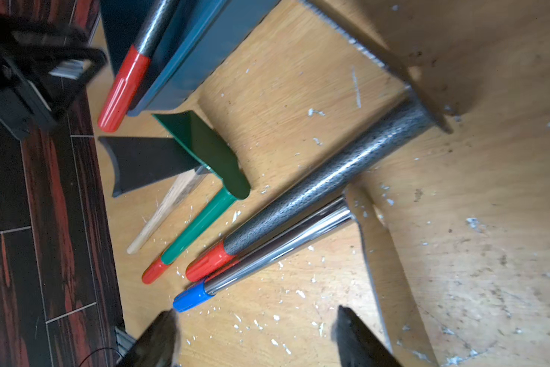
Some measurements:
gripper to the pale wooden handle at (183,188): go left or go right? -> left
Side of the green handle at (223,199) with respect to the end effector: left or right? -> left
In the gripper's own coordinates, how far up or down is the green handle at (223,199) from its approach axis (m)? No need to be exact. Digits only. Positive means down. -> 0.06
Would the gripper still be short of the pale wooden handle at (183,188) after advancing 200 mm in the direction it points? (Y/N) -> Y
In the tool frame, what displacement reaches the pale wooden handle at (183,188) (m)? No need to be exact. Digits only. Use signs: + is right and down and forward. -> [-0.09, 0.08, 0.24]
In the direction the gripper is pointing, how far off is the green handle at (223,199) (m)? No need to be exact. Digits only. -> 0.18
